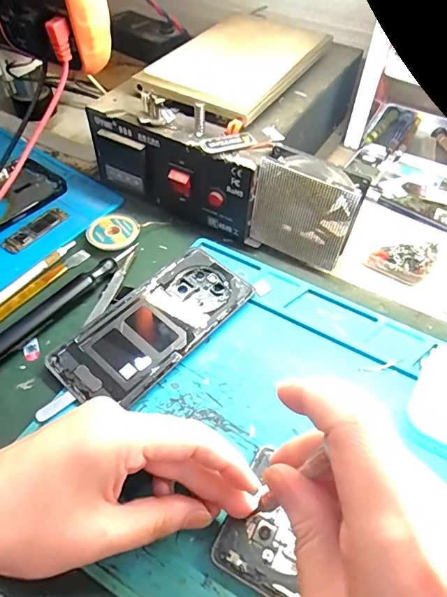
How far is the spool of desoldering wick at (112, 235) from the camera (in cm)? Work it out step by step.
Endpoints: (85, 232), (139, 232)
Real size ≈ 4.9 cm
Size in pixels = 139 - 85 = 54 px
Focal length ≈ 430 px
Distance = focal length × real size / size in pixels = 430 × 4.9 / 54 = 39.0 cm
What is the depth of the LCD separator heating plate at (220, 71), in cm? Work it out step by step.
Endpoints: (133, 78), (331, 38)
Real size ≈ 19.0 cm
Size in pixels = √((331 - 133)² + (78 - 38)²) = 202 px
Distance = focal length × real size / size in pixels = 430 × 19.0 / 202 = 40.4 cm
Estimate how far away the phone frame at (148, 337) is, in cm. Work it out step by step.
Endpoints: (71, 394), (228, 270)
Real size ≈ 15.2 cm
Size in pixels = √((228 - 71)² + (394 - 270)²) = 200 px
Distance = focal length × real size / size in pixels = 430 × 15.2 / 200 = 32.7 cm
